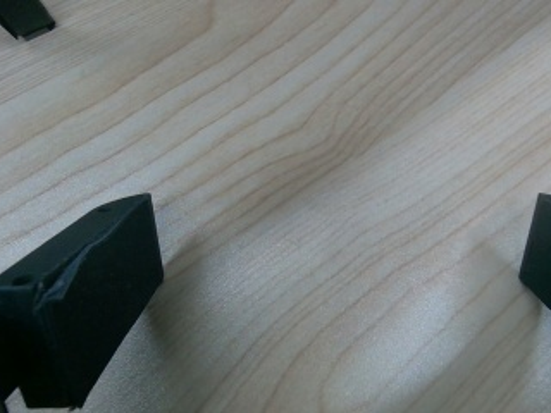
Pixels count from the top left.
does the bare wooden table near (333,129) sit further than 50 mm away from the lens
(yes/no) yes
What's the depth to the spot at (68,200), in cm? ~11.2 cm
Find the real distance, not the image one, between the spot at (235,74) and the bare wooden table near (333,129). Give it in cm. ~4.0 cm
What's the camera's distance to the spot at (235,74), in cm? ~12.8 cm
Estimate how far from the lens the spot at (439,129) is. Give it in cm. ~11.3 cm
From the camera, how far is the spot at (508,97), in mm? ~116 mm
